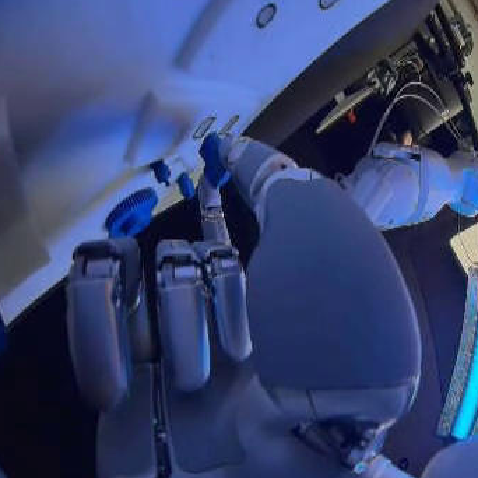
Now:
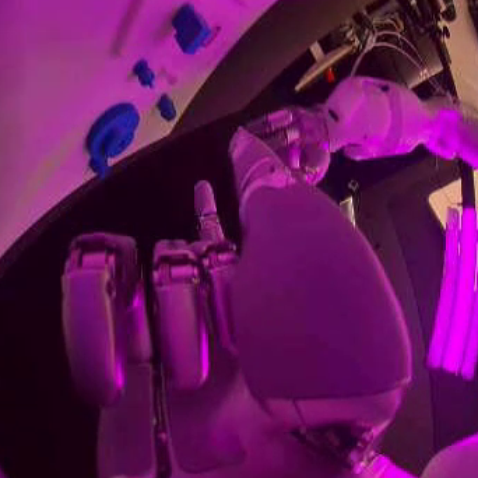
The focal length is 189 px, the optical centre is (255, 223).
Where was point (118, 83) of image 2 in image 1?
[135, 176]
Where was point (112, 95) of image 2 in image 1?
[130, 186]
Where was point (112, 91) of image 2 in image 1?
[129, 184]
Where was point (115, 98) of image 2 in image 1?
[133, 188]
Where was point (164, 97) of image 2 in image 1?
[182, 175]
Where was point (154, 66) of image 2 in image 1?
[170, 160]
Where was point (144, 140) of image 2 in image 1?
[165, 205]
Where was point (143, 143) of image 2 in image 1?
[163, 207]
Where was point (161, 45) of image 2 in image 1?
[176, 143]
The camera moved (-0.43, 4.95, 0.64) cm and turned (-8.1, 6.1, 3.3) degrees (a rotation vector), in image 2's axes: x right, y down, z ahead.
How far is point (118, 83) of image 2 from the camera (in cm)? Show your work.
Match in image 1: (135, 176)
Lens distortion: too large to triangulate
Depth ~ 11.5 cm
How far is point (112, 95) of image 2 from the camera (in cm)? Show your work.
Match in image 1: (130, 186)
Lens distortion: too large to triangulate
Depth ~ 12.1 cm
